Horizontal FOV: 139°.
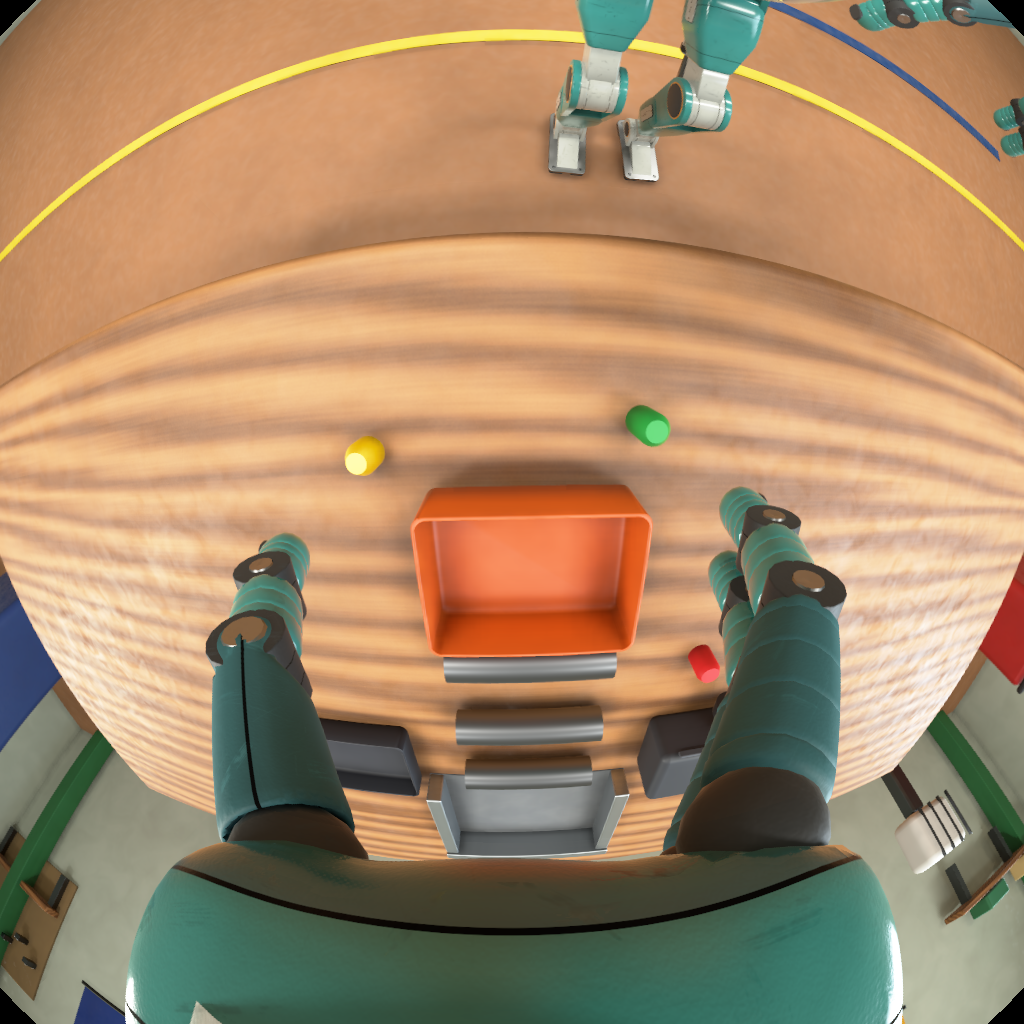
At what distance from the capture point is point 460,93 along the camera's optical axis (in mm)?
750

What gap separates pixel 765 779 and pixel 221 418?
0.39 metres

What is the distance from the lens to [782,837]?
27 mm

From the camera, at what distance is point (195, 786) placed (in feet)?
1.90

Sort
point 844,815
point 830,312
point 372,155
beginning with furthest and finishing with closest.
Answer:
point 844,815, point 372,155, point 830,312

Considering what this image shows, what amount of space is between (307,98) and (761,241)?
1.43 m

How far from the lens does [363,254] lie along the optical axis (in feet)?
0.82

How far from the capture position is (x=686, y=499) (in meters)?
0.33

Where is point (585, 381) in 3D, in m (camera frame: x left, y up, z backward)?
(-0.053, 0.093, -0.289)

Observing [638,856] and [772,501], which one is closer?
[772,501]

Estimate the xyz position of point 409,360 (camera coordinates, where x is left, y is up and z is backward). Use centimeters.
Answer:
(7.3, 10.8, -28.2)

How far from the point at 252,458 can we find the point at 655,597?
37.6 centimetres

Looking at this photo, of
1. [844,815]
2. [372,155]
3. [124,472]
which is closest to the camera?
[124,472]

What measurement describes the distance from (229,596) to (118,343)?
0.29 metres

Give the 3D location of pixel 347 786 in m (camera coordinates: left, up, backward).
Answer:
(0.221, -0.369, -0.453)

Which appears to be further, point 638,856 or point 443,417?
point 638,856

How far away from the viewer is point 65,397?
0.883 ft

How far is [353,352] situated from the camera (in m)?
0.28

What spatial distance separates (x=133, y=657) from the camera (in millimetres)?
419

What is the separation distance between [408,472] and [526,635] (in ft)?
0.53

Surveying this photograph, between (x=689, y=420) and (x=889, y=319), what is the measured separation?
24.9cm

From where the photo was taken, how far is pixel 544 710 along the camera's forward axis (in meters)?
0.40

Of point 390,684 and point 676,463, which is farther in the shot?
point 390,684
